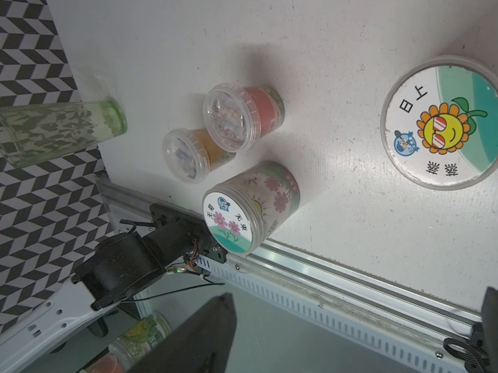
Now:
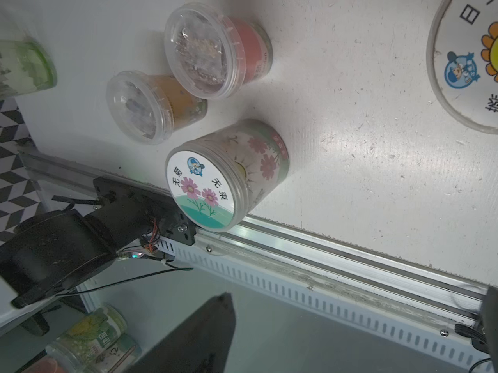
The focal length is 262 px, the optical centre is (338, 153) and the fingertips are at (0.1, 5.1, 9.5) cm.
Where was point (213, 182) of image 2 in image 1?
[236, 216]
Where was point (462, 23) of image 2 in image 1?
[401, 111]
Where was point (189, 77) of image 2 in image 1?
[220, 135]
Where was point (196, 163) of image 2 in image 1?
[224, 201]
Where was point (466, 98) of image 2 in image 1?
[412, 163]
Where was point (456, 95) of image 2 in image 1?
[404, 160]
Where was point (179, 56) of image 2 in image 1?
[213, 120]
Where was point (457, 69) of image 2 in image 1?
[402, 142]
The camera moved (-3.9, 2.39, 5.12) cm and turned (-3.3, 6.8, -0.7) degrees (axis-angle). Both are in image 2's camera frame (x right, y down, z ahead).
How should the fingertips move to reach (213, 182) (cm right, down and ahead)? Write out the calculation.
Match in image 1: (236, 216)
Lens distortion: small, but non-square pixels can throw off triangulation
Depth by eye ≈ 22.9 cm
Right of the camera ≈ -11.0 cm
Down from the camera ≈ 2.3 cm
Offset = (right, down, depth) − fingertips = (-11.0, 2.3, 22.9) − (0.1, 5.1, 9.5) = (-11.1, -2.8, 13.4) cm
Between the fingers? no
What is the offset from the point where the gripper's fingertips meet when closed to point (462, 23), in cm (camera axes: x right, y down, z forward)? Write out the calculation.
Match in image 1: (401, 111)
Lens distortion: small
Corrected for the turn = (401, 111) rotated by (3.3, -6.8, 0.7) degrees = (370, 97)
Disparity in x = 370 − 462 = -92 px
Pixels from centre = 370 − 338 = 32 px
Depth = (focal length × move right − pixels from centre × move ahead) / disparity = (262 × (-3.9) − 32 × 5.12) / (-92) = (-1021.8 − 163.84) / (-92) = -1185.64 / (-92) = 12.9 cm
Right of the camera ≈ 6.0 cm
Down from the camera ≈ -6.0 cm
Offset = (right, down, depth) − fingertips = (6.0, -6.0, 12.9) − (0.1, 5.1, 9.5) = (5.9, -11.1, 3.4) cm
Between the fingers? no
